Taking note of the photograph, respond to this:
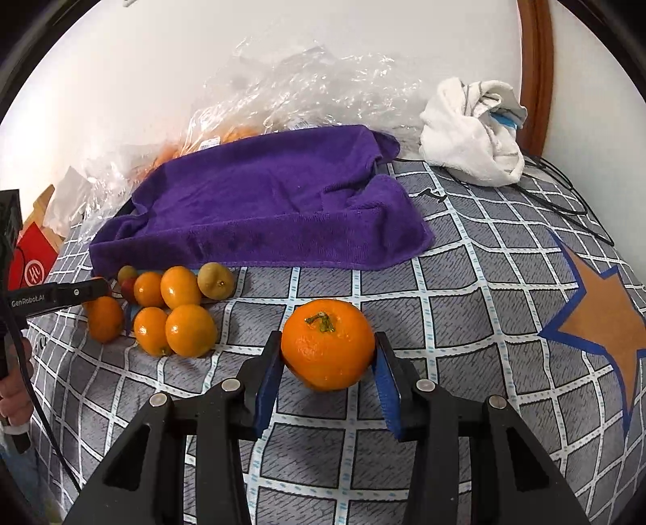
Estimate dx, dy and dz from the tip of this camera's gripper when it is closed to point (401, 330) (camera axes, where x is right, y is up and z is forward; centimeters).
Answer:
(4.0, 0.5, 0.6)

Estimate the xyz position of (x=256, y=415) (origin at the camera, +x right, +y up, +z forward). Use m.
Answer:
(-0.022, -0.042, 0.064)

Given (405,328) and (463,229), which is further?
(463,229)

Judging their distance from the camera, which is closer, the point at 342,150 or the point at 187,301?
the point at 187,301

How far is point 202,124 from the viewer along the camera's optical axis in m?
0.36

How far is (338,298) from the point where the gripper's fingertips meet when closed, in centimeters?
3.6

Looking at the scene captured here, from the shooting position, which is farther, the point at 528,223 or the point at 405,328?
the point at 528,223

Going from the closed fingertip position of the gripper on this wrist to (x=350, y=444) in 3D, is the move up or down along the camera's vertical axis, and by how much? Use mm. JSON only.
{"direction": "down", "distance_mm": 44}

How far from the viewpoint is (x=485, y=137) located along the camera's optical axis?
18.7cm

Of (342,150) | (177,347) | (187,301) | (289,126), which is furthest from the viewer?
(289,126)

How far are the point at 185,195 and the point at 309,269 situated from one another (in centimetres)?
23.1

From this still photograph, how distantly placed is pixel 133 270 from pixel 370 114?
1.291 feet

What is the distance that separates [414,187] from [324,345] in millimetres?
199

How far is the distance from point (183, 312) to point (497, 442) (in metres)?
0.16

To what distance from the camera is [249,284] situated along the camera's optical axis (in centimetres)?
17.6

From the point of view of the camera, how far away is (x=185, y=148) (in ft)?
1.24

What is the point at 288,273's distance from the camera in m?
0.18

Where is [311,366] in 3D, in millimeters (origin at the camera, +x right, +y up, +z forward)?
(-6, -35, 90)

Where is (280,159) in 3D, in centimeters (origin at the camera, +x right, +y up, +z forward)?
(-6.4, 15.2, 29.9)

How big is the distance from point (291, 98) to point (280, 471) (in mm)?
467

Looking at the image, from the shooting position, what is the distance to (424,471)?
0.04m

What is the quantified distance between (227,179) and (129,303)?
197 millimetres

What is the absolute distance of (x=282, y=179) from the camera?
260 mm

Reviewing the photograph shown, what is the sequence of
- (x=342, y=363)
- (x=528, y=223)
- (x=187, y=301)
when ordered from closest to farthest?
(x=342, y=363) → (x=187, y=301) → (x=528, y=223)

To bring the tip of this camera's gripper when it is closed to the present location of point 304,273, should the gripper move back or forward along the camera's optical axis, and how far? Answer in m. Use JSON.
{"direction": "forward", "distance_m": 0.046}

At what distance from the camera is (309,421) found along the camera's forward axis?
0.357ft

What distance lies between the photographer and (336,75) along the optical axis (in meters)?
0.31
